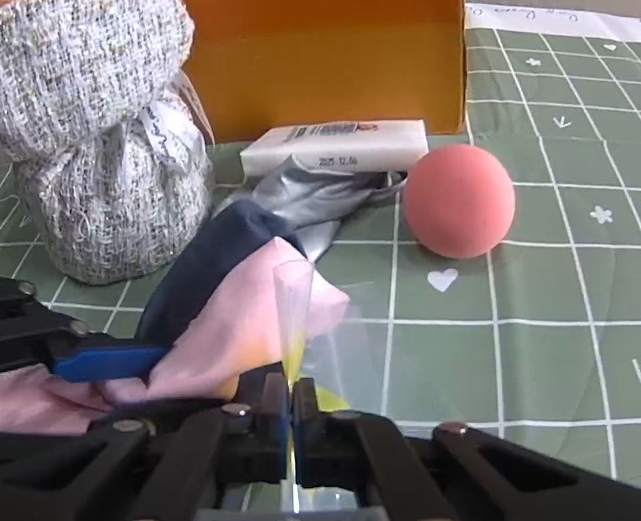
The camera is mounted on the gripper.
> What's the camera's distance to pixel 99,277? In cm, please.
approx. 25.7 centimetres
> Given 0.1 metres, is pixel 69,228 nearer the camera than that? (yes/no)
no
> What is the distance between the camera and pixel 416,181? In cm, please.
approx. 23.0 centimetres
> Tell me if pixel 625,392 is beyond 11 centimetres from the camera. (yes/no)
yes
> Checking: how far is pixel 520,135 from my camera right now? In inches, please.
approx. 12.1 inches
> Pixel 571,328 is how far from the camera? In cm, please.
approx. 20.4 centimetres
